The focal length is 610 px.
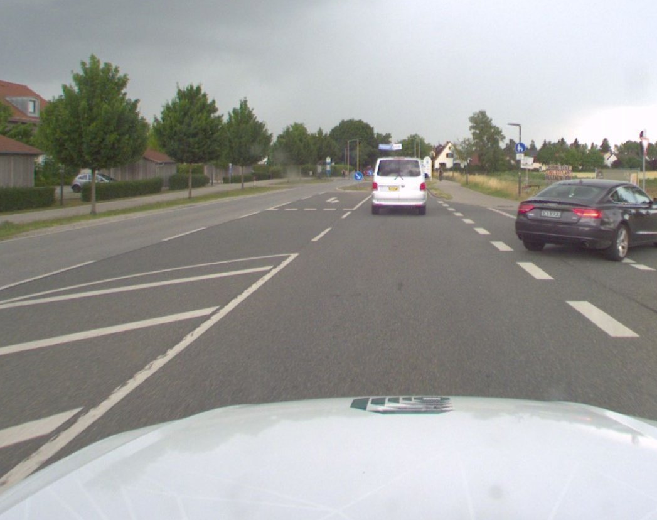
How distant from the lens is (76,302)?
762cm

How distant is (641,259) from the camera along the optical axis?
10323 millimetres

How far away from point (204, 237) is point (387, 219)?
20.5 feet

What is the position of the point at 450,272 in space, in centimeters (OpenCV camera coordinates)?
(180, 17, 889)

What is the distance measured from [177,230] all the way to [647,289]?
12054mm

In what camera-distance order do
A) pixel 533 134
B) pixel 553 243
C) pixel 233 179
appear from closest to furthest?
pixel 553 243 < pixel 533 134 < pixel 233 179

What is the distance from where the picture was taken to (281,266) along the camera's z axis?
9834 mm

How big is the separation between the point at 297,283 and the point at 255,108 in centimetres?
4417

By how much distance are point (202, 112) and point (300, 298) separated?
107 ft

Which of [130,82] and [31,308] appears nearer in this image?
[31,308]

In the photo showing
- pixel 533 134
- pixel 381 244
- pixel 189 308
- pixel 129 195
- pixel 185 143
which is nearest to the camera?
pixel 189 308

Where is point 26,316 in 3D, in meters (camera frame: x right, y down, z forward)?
(-3.16, 0.53, 7.01)

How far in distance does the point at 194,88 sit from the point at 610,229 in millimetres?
32852

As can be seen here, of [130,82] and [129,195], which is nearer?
[130,82]

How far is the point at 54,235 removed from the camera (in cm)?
1607

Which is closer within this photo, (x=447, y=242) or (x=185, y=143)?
(x=447, y=242)

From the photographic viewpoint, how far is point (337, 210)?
2251cm

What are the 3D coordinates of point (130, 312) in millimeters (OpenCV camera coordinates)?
(-2089, 510, 6981)

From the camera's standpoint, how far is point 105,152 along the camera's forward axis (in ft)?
85.5

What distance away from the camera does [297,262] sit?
33.6 feet

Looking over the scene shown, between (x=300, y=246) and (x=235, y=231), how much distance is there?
3751 mm

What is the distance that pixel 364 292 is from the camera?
7630mm

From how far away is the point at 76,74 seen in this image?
26.4 m
